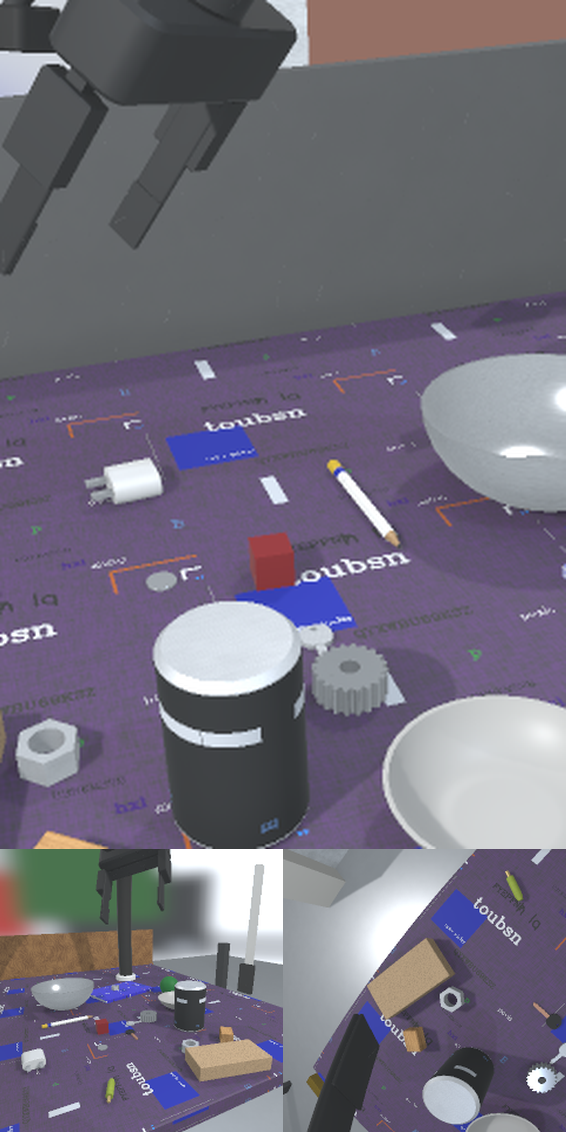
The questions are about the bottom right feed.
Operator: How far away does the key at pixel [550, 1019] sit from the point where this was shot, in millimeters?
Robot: 330 millimeters.
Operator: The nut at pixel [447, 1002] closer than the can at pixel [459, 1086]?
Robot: No.
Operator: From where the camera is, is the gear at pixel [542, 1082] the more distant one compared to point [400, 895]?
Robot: No.
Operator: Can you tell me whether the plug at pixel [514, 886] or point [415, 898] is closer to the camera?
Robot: The plug at pixel [514, 886].
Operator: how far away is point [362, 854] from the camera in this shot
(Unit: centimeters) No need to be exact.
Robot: 127 centimeters.
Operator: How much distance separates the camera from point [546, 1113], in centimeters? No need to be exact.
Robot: 36 centimeters.
